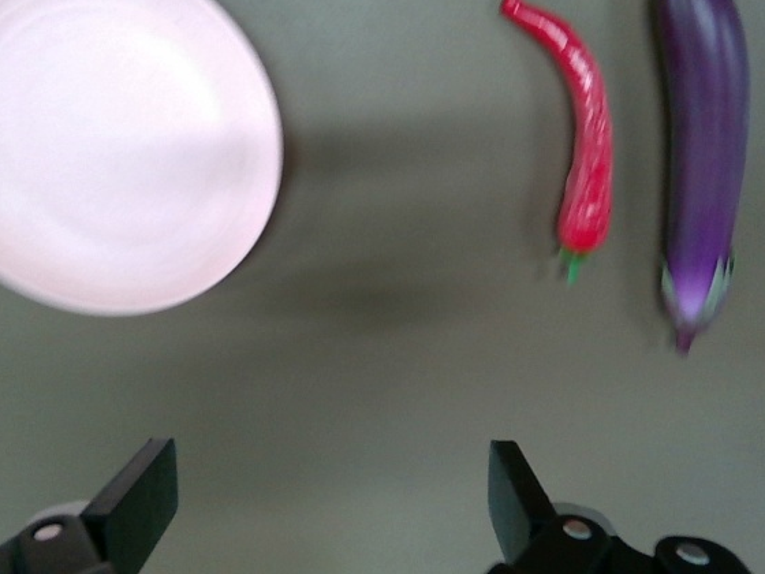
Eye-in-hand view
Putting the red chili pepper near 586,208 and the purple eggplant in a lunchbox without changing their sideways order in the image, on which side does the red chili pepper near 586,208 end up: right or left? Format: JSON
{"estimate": "left"}
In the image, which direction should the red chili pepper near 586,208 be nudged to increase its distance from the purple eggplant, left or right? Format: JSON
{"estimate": "left"}
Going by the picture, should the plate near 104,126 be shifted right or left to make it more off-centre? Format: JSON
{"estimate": "left"}
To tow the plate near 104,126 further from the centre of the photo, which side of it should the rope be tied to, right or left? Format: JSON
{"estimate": "left"}
